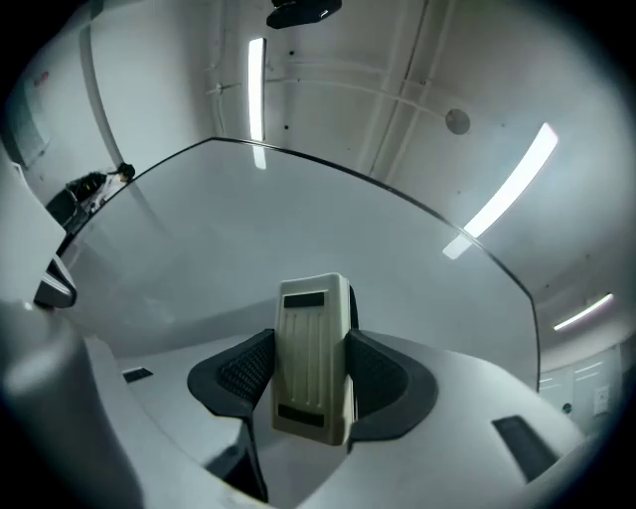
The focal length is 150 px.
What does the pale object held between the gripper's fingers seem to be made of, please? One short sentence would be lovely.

It seems to be made of hard plastic.

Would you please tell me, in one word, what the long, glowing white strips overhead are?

Lights

how far is it the point at (320, 256) to the spot at pixel (312, 348)

4.0 inches

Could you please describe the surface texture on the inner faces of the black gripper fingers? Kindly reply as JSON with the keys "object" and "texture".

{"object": "black gripper fingers", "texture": "small raised bumps in a grid-like pattern"}

I need to know: is the spot at pixel (312, 348) over 2.1 inches from the camera? True or false?

true

